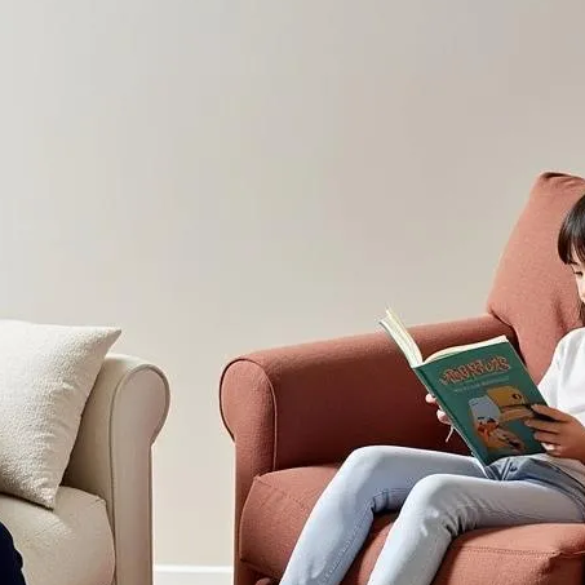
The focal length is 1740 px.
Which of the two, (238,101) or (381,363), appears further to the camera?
(238,101)

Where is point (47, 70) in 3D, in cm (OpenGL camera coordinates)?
(-50, 45, -354)

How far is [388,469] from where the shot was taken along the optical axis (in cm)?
247

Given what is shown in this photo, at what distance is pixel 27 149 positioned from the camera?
3551 mm

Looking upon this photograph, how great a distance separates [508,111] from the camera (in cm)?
345

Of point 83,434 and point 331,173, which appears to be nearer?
point 83,434

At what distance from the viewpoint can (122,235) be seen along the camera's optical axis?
3562mm

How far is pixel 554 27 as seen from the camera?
3421 millimetres

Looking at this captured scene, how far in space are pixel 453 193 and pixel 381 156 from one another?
160 millimetres

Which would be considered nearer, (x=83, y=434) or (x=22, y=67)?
(x=83, y=434)

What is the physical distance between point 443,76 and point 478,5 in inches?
5.9

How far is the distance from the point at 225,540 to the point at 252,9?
1095 millimetres

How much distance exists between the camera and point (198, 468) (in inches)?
143

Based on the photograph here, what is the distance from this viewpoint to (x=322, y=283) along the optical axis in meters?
3.53

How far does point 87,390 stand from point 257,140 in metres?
1.02

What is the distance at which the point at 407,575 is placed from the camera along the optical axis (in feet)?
7.52

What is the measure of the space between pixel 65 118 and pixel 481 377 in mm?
1478

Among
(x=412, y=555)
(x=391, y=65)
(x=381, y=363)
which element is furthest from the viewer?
(x=391, y=65)

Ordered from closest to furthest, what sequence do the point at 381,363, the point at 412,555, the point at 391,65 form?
the point at 412,555 → the point at 381,363 → the point at 391,65

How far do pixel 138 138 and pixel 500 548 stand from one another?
1.55 meters

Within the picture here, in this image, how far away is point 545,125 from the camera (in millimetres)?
3444

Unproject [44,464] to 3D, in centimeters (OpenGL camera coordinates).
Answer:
(-37, -26, -257)

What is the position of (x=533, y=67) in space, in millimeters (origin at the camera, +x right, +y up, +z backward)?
(465, 433, -3439)
